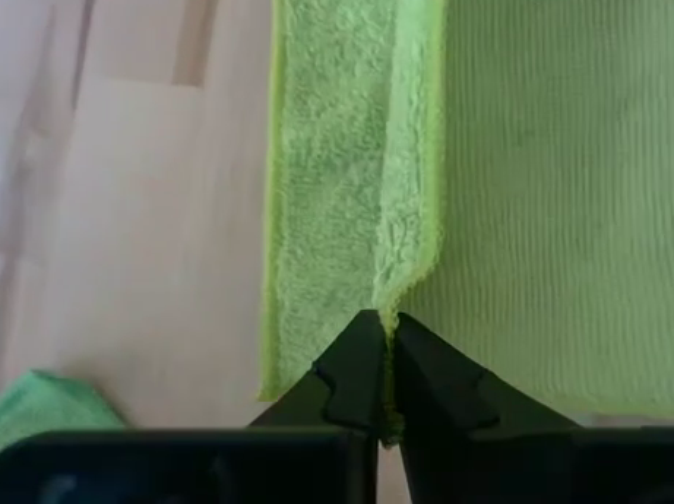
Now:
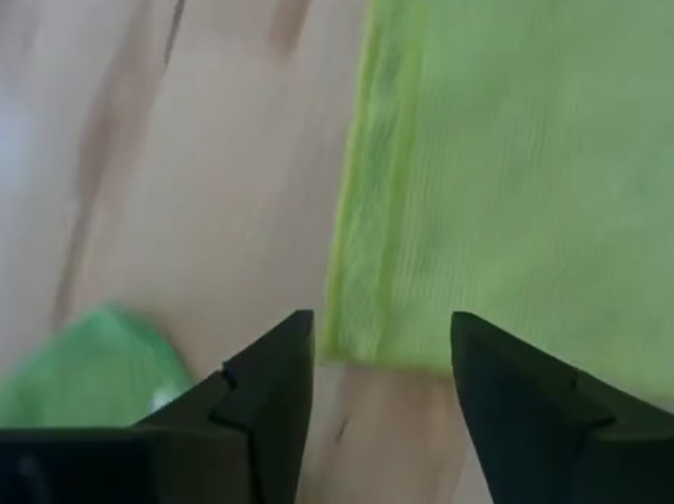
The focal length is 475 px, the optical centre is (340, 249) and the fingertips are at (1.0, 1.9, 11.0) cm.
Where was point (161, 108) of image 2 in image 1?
[76, 154]
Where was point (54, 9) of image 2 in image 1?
out of view
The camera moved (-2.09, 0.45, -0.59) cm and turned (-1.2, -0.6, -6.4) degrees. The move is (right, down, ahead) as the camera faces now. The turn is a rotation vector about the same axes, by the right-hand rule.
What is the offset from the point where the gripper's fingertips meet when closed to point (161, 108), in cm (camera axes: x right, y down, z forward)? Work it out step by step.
Match in image 1: (76, 154)
Lens distortion: small
Corrected for the turn = (76, 154) rotated by (1.2, 0.6, 6.4) degrees = (94, 116)
Shift in x = 94 − 161 = -67 px
Pixels from centre = 94 − 340 = -246 px
Depth = (focal length × move right − pixels from centre × move ahead) / shift = (475 × (-2.09) − (-246) × (-0.59)) / (-67) = (-992.75 − 145.14) / (-67) = -1137.89 / (-67) = 17.0 cm
Right of the camera = (x − centre x) × depth / focal length = (161 − 340) × 17.0 / 475 = -6.4 cm
Down from the camera = (y − centre y) × depth / focal length = (108 − 249) × 17.0 / 475 = -5.0 cm
From the fingertips = (right, down, depth) − fingertips = (-6.4, -5.0, 17.0) − (1.0, 1.9, 11.0) = (-7.4, -6.9, 6.0) cm
Is that point where the fingertips would close? no
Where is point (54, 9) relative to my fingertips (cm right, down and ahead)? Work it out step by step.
Match in image 1: out of view, so can't triangulate
Depth by eye ≈ 16.9 cm
Right of the camera ≈ -10.3 cm
Down from the camera ≈ -8.7 cm
From the fingertips = (right, down, depth) − fingertips = (-10.3, -8.7, 16.9) − (1.0, 1.9, 11.0) = (-11.3, -10.6, 5.9) cm
Is that point where the fingertips would close? no
